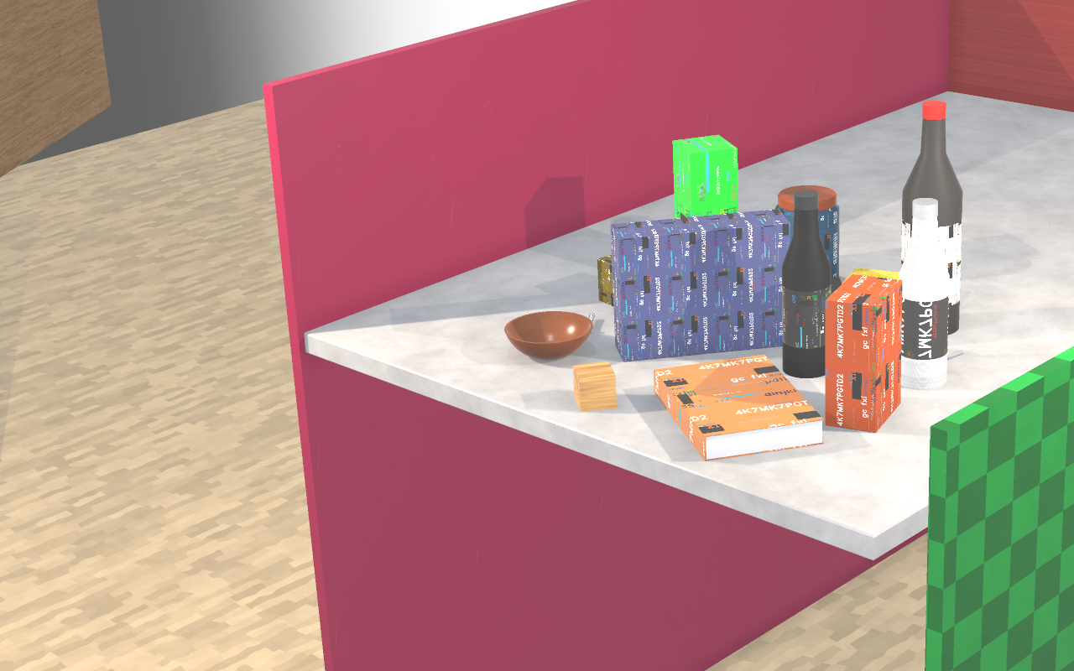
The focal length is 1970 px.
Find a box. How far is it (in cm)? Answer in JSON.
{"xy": [698, 284], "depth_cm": 250.7}
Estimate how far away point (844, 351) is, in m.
2.27
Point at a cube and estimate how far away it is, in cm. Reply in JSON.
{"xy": [594, 386], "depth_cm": 238.3}
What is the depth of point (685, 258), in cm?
249.2
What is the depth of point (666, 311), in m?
2.52
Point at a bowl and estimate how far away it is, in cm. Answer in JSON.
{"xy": [549, 334], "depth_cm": 260.8}
